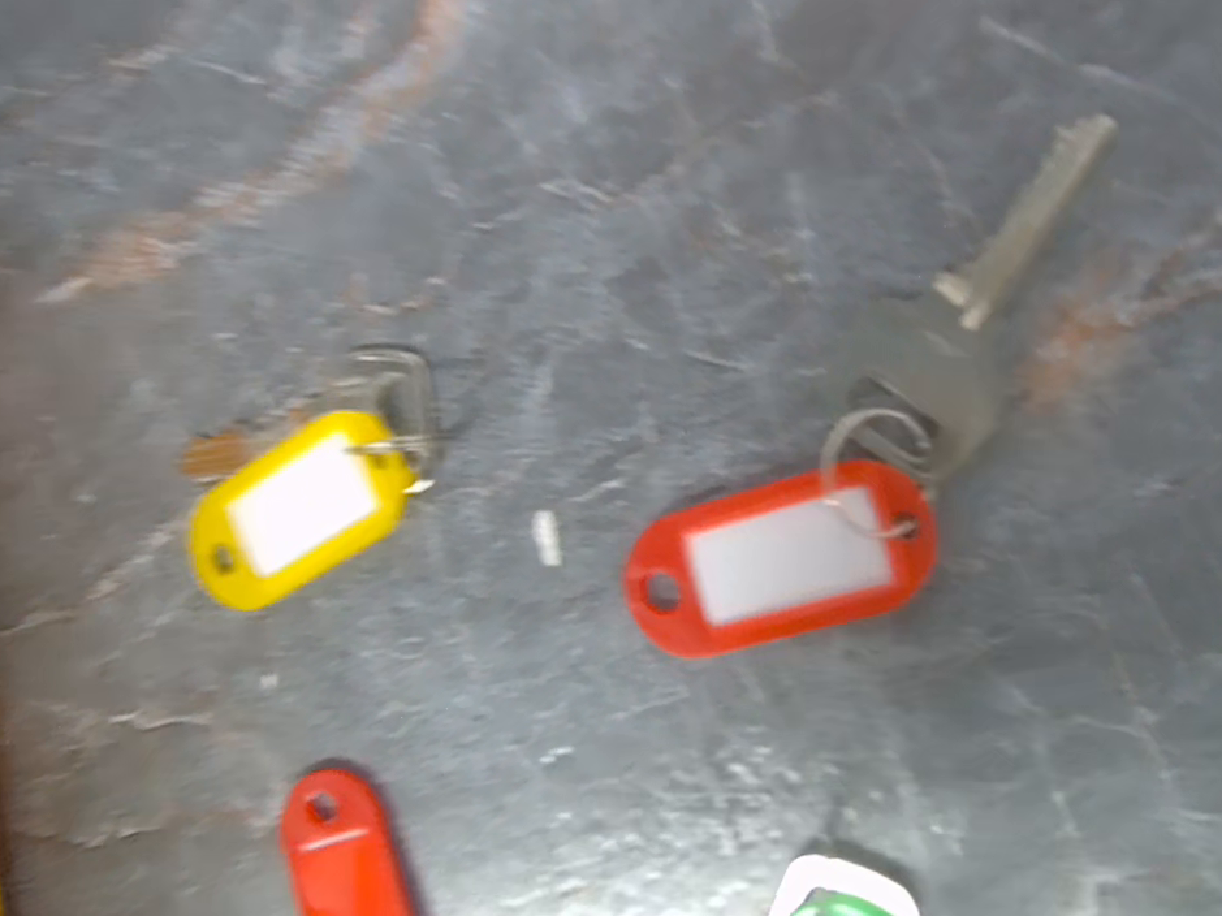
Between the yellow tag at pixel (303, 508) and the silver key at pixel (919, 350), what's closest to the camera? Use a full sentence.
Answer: Comparing the yellow tag at pixel (303, 508) and the silver key at pixel (919, 350), the smaller distance from the camera belongs to the silver key.
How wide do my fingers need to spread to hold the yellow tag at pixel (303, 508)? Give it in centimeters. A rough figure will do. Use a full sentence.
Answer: The yellow tag at pixel (303, 508) has a width of 2 cm.
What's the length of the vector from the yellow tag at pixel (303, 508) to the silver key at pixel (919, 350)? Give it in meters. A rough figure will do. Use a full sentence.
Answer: As the crow flies, the yellow tag at pixel (303, 508) to the silver key at pixel (919, 350) is 0.11 m.
